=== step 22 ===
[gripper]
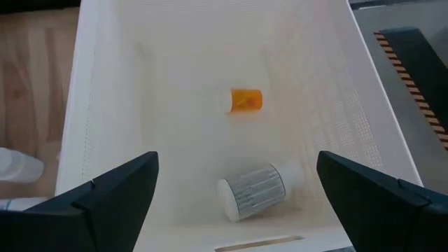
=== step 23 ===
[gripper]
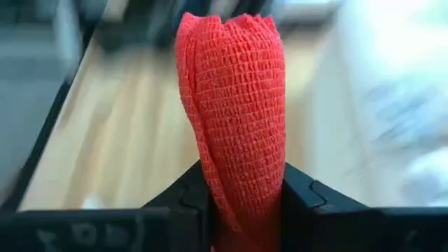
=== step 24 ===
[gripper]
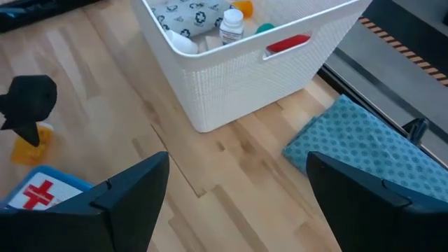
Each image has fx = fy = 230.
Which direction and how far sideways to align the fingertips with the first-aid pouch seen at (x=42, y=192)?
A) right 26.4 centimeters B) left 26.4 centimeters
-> B)
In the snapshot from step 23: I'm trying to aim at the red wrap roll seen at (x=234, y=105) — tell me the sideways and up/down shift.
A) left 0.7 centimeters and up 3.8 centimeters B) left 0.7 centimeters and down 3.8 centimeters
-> A)
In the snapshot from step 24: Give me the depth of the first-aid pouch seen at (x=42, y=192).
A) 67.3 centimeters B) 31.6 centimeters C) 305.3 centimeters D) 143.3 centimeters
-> B)
